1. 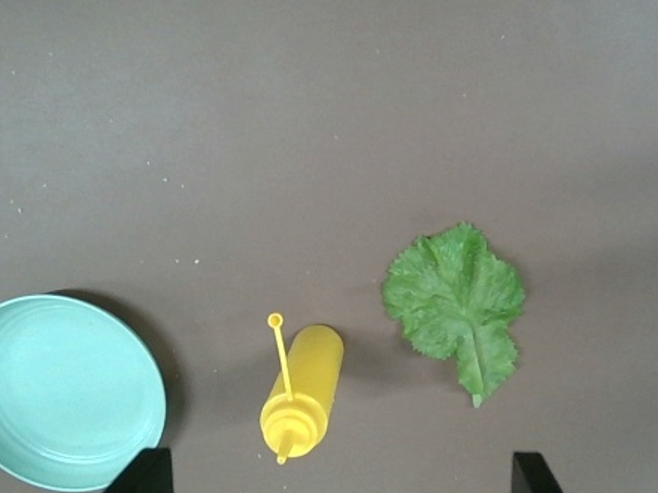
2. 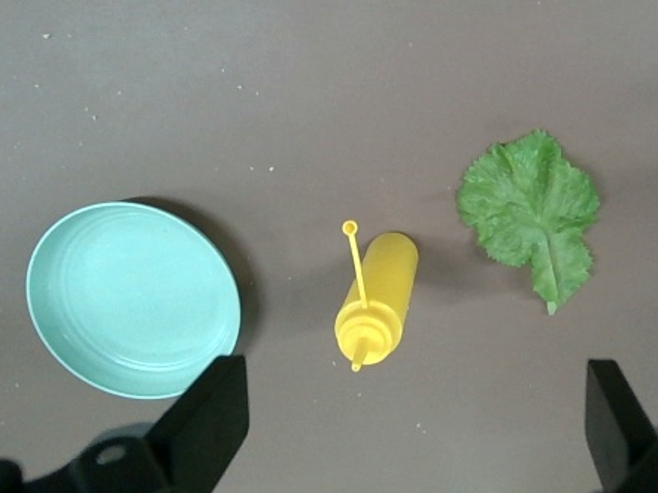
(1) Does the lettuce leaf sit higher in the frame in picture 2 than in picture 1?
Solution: yes
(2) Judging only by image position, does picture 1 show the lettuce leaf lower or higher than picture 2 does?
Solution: lower
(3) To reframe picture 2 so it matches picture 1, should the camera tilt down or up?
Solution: up
